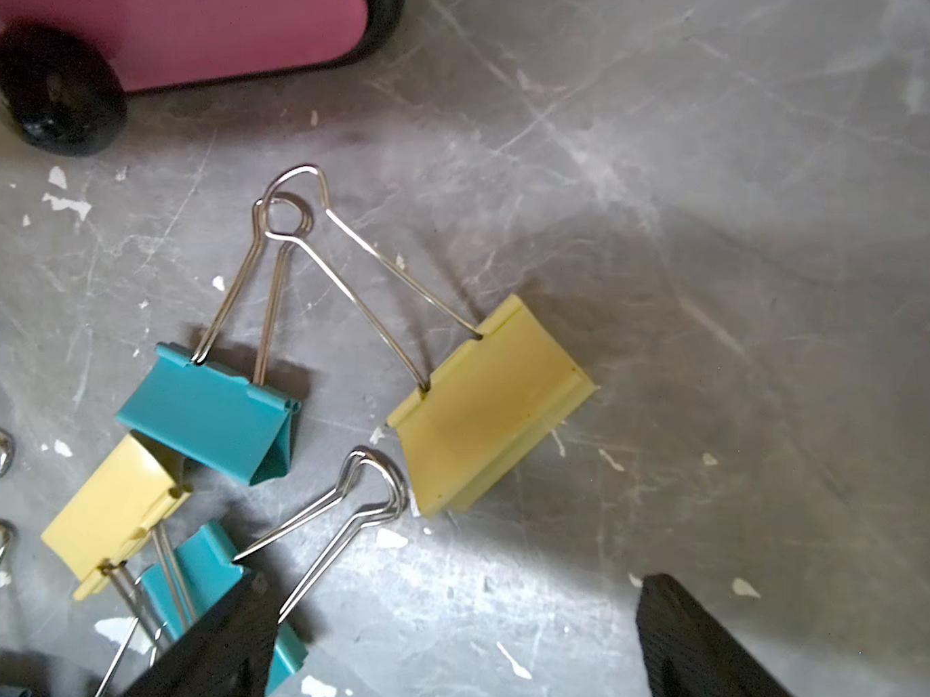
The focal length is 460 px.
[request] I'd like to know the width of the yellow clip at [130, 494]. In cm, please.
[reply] 2.7 cm
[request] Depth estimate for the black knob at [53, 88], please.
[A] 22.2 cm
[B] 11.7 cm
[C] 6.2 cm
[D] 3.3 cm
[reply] B
